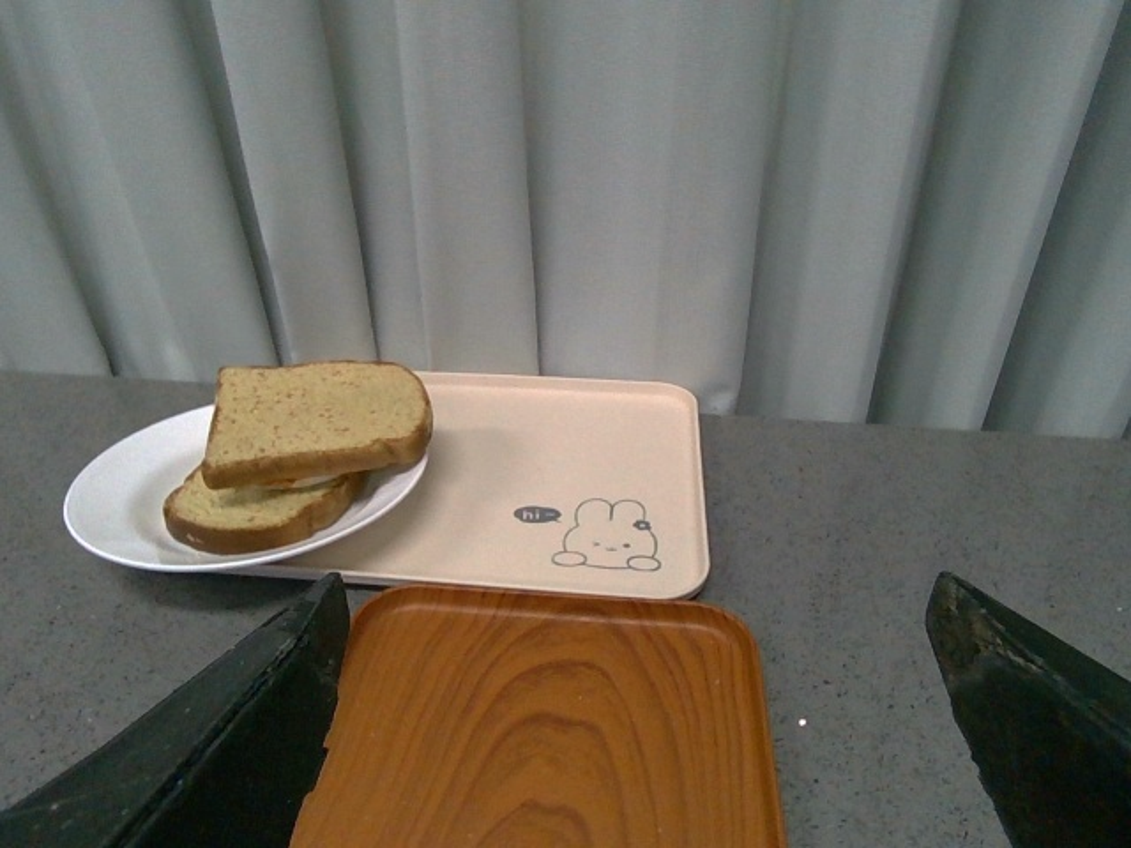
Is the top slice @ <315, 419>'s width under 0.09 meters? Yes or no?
No.
